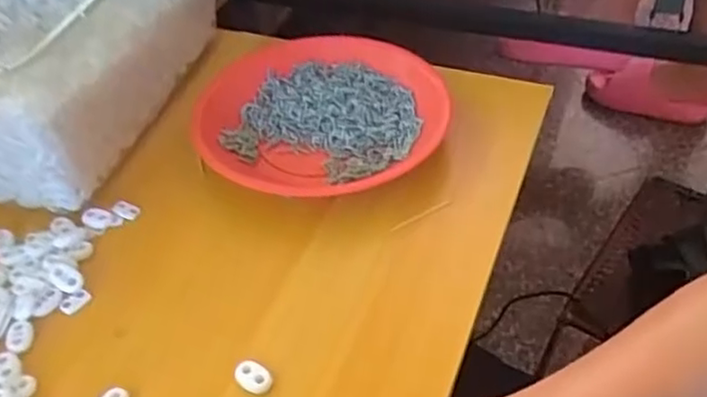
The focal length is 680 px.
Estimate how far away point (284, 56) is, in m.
0.519
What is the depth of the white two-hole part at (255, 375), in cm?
38.1
